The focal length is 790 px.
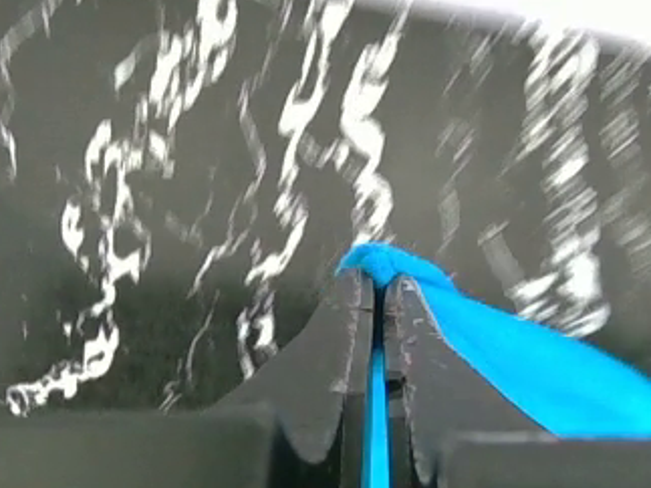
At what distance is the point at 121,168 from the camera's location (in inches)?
18.84

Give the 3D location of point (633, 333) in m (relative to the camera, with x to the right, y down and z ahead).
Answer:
(0.191, 0.056, 0.475)

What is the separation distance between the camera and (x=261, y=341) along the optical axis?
0.455m

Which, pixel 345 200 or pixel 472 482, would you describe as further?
pixel 345 200

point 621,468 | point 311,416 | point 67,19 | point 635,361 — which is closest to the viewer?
point 621,468

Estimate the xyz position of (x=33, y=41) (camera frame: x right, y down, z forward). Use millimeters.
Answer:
(-181, -126, 497)

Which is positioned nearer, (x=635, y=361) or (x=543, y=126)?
(x=635, y=361)

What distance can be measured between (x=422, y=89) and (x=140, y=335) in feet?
0.766

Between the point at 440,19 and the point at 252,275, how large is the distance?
0.718 ft

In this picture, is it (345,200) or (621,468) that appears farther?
(345,200)

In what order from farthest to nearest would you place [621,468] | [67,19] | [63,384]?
[67,19], [63,384], [621,468]

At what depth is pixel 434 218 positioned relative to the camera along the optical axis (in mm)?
486

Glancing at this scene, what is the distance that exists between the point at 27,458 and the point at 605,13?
1.800 feet

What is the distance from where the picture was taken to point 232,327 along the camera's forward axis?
0.456m

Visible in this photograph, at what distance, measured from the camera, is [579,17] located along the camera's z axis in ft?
1.725

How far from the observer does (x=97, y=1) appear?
0.509 meters

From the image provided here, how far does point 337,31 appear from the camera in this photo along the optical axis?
518mm

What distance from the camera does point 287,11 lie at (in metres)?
0.519

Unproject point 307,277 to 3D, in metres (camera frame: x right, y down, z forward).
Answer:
(-0.010, 0.019, 0.468)

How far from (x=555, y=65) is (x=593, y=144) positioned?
0.062 meters

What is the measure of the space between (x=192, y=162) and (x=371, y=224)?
0.115 metres

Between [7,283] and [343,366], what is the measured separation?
396 millimetres

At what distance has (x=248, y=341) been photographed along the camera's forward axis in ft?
1.492
